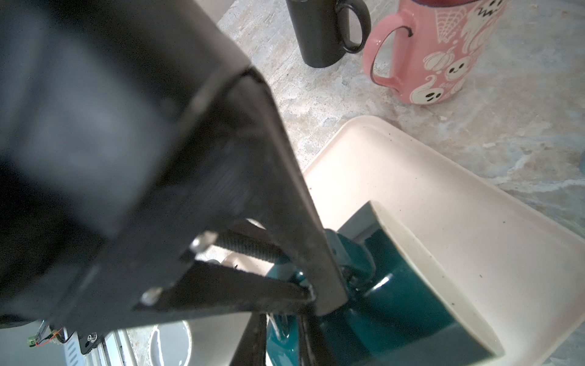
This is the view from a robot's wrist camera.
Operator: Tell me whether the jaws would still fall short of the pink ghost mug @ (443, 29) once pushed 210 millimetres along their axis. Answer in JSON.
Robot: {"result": false}
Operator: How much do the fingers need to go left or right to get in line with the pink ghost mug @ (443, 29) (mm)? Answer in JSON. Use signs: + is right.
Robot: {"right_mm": 137}
